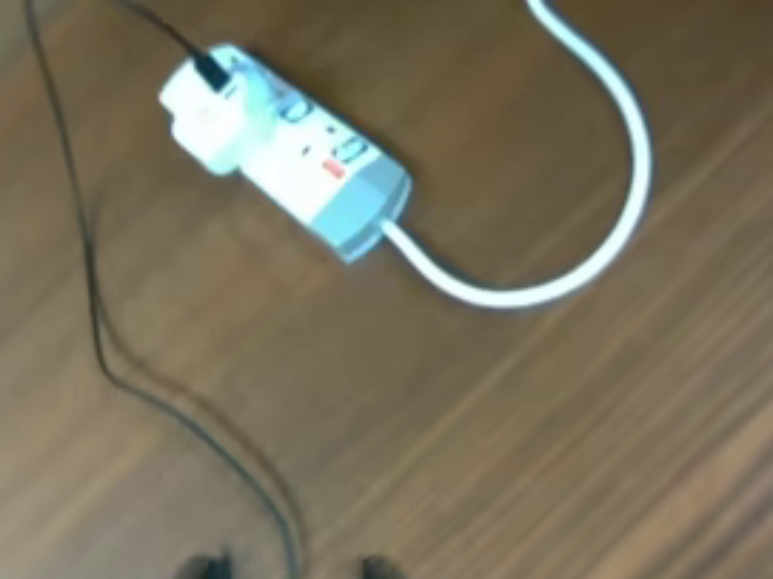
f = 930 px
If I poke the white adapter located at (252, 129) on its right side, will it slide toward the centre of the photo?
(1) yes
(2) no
2

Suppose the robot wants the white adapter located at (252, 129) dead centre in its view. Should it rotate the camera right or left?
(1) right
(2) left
2

